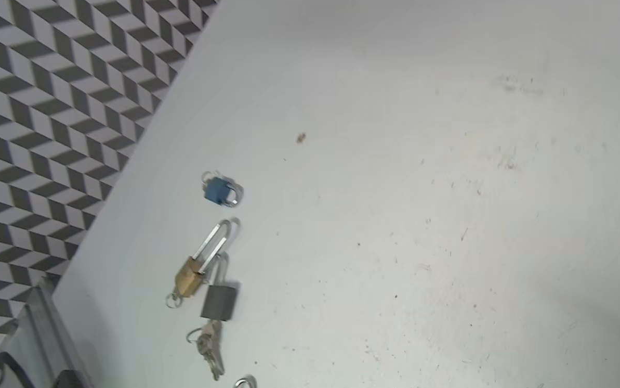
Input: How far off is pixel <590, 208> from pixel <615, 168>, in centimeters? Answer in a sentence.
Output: The actual distance between pixel <615, 168> and pixel <590, 208> is close to 2.6 cm.
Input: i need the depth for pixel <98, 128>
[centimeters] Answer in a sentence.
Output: The distance between the lens and pixel <98, 128> is 64.6 cm.
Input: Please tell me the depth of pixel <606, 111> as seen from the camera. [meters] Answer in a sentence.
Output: In this image, the depth of pixel <606, 111> is roughly 0.182 m.
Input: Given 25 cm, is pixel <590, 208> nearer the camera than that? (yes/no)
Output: Yes
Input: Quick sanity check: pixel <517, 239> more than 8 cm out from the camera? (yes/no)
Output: Yes
